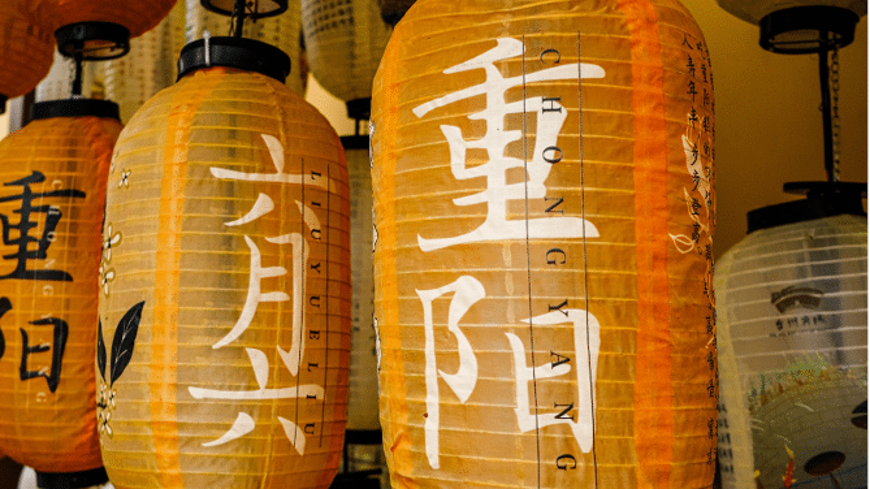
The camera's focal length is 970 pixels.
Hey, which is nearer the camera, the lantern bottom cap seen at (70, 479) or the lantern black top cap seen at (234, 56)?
the lantern black top cap
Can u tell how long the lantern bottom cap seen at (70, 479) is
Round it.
roughly 0.1 m
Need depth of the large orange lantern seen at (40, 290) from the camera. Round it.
roughly 1.2 m
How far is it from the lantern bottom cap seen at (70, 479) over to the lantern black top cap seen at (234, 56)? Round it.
roughly 0.6 m
